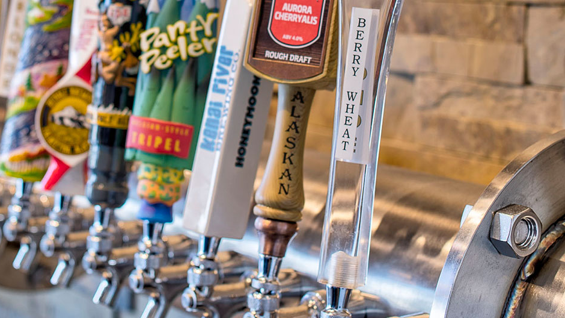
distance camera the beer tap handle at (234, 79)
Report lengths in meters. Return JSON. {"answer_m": 0.911}
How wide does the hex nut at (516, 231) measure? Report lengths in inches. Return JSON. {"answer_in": 1.4}
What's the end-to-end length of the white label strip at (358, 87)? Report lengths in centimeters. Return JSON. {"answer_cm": 10.0}
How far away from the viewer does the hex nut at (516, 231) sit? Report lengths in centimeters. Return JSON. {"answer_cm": 79.9}
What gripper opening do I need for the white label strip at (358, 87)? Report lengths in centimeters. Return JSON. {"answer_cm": 2.0}
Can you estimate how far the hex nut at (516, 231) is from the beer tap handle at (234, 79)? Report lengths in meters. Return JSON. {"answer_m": 0.235}
